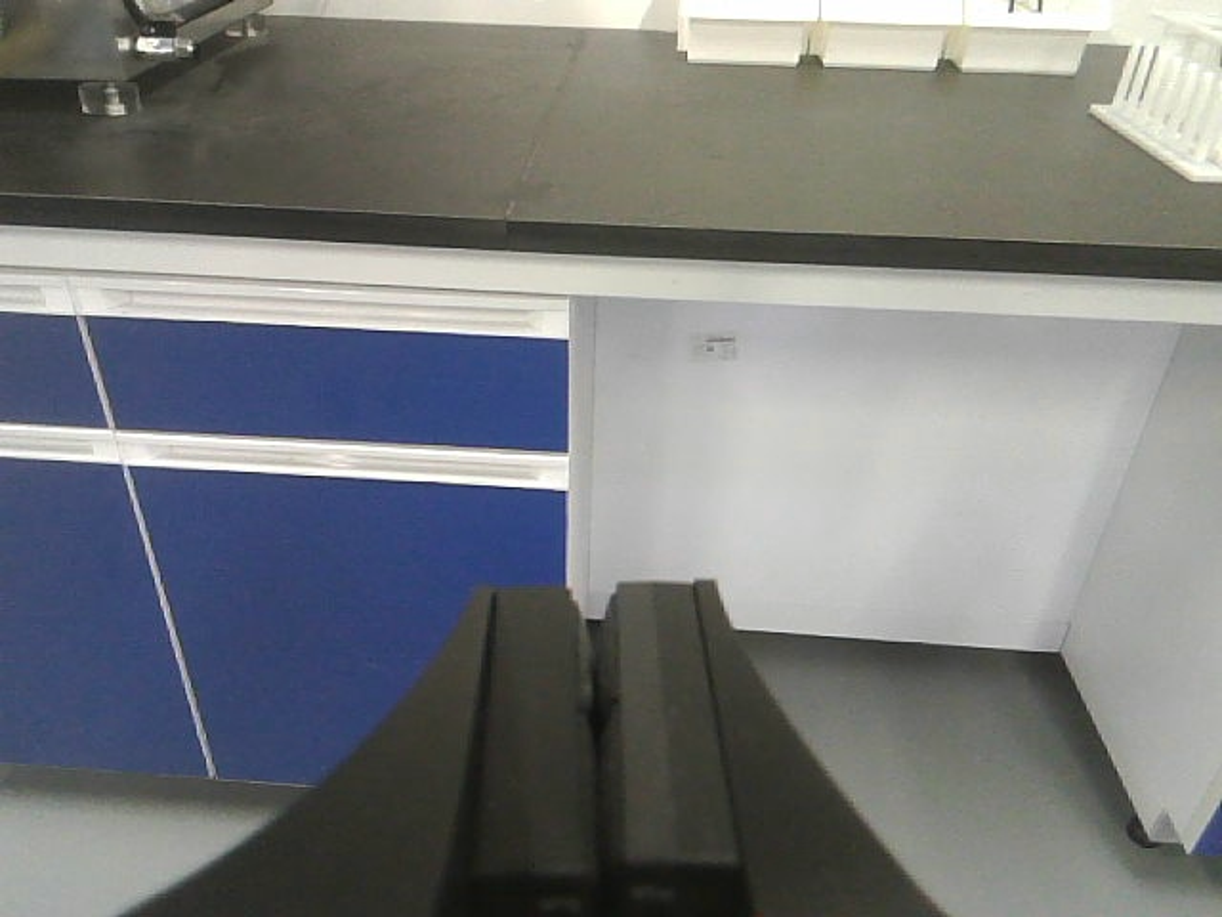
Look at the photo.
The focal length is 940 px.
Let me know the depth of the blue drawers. about 0.780 m
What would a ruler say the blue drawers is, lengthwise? about 0.385 m
